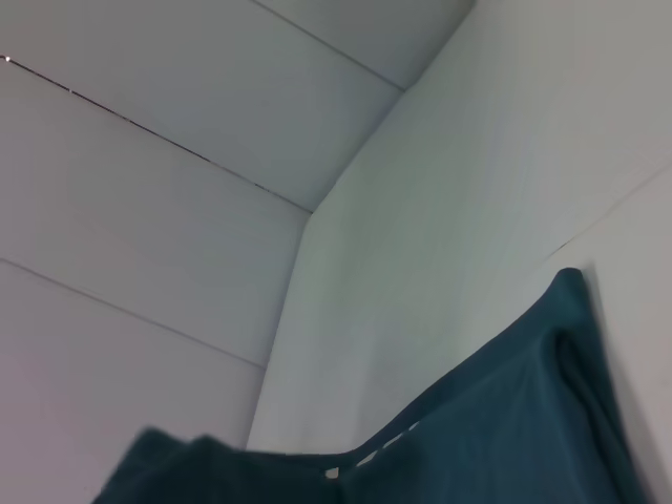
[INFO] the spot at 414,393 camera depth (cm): 58.6
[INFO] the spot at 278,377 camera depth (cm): 104.3
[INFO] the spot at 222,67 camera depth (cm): 112.7
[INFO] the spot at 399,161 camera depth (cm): 95.6
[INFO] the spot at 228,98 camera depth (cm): 117.9
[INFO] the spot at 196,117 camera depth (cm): 123.1
